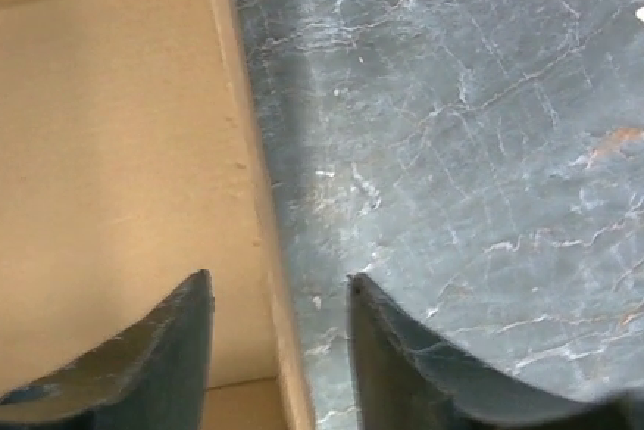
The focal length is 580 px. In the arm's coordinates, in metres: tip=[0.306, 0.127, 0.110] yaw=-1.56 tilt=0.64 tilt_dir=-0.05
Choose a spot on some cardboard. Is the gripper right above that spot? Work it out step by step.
Cardboard: pixel (38, 147)
Where the gripper would land: (273, 248)
Error right in the picture ~ -0.092 m
Error up in the picture ~ 0.027 m
Picture right, in the arm's axes = (cos(yaw), sin(yaw)) = (cos(-1.56), sin(-1.56)) = (0.011, -1.000)
Picture up, in the arm's axes = (-sin(yaw), cos(yaw)) = (1.000, 0.011)
Move = error right * picture right + error up * picture up = -0.092 * (0.011, -1.000) + 0.027 * (1.000, 0.011) = (0.026, 0.092) m
Target = tip + move = (0.306, 0.127) + (0.026, 0.092) = (0.332, 0.219) m
Distance to move = sqrt(0.026**2 + 0.092**2) = 0.096 m
Lined up (within 0.02 m)? 0.096 >= 0.02, so no
